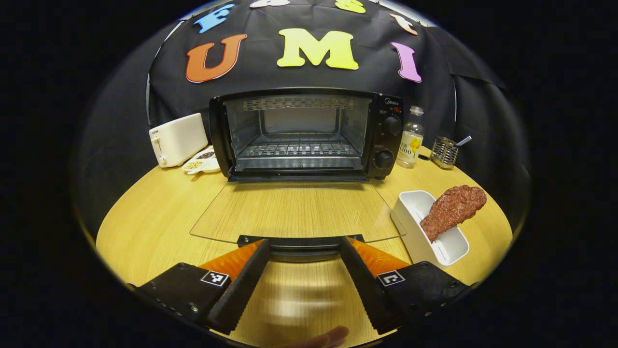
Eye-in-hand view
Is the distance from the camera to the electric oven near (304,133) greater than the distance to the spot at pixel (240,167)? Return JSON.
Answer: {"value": true}
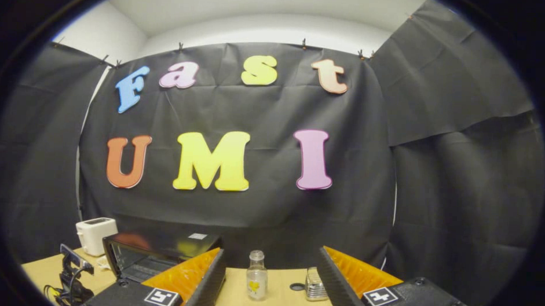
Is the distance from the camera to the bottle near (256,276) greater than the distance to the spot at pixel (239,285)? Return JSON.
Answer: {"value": false}
